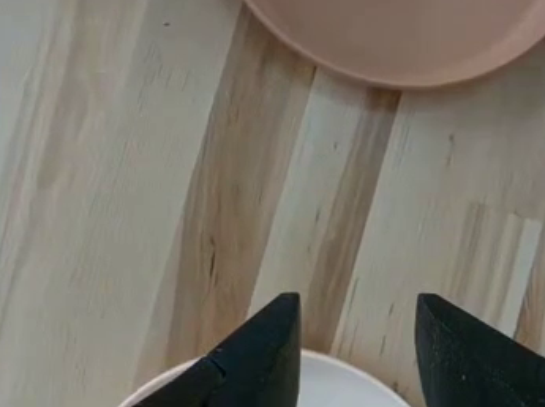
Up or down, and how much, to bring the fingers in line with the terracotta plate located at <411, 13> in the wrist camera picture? 7.0 cm up
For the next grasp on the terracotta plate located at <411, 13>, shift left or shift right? right
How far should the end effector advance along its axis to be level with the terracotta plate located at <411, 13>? 18.3 cm
